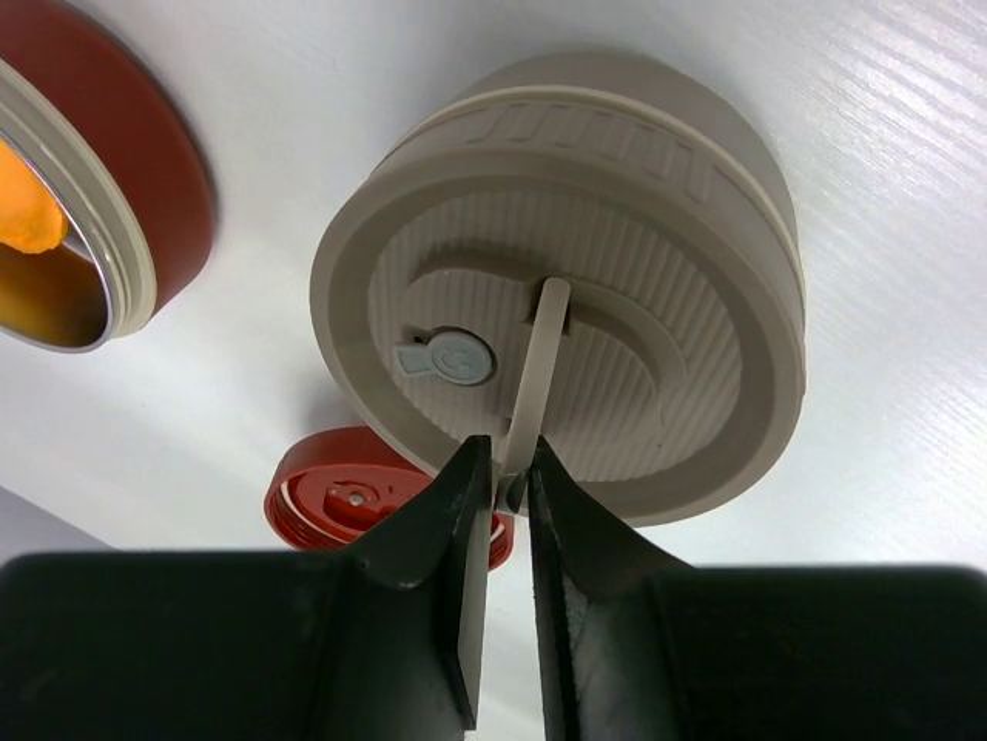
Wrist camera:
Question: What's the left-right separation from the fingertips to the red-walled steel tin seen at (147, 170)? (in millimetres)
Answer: left: 113 mm

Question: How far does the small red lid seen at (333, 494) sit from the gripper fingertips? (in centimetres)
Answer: 16.7 cm

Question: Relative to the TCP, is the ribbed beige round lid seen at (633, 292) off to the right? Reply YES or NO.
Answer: YES

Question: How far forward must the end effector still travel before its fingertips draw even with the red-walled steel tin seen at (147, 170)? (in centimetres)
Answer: 8.6 cm

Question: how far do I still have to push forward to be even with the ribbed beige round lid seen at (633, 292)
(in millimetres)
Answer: 12 mm

